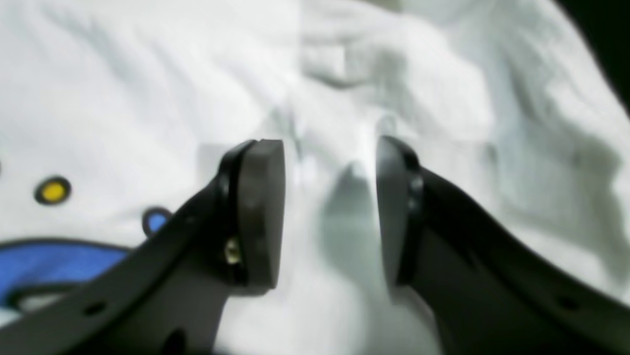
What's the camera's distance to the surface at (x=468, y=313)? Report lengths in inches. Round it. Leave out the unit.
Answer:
3
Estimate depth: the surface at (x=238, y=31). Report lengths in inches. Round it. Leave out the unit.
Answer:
6
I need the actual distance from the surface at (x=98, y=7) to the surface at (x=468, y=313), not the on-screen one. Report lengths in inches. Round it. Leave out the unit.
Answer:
6
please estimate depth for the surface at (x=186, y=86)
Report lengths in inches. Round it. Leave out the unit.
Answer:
5
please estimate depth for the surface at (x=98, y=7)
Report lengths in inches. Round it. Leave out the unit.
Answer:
5
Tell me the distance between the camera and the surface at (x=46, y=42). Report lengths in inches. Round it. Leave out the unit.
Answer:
5
